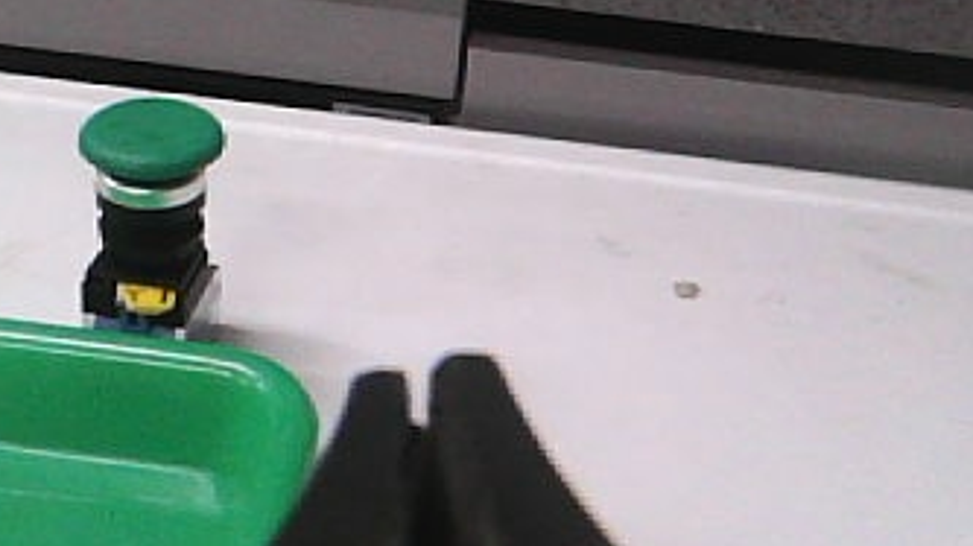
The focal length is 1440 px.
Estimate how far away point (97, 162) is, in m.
0.372
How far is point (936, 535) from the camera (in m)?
0.379
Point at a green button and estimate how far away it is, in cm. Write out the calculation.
Pixel: (138, 141)
Edges: (80, 141), (223, 141)
Apparent size = 223 − 80 = 143 px
Physical size ≈ 3.7 cm
Distance = focal length × physical size / apparent size = 1440 × 3.7 / 143 = 37.3 cm
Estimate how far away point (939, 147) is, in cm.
54.3
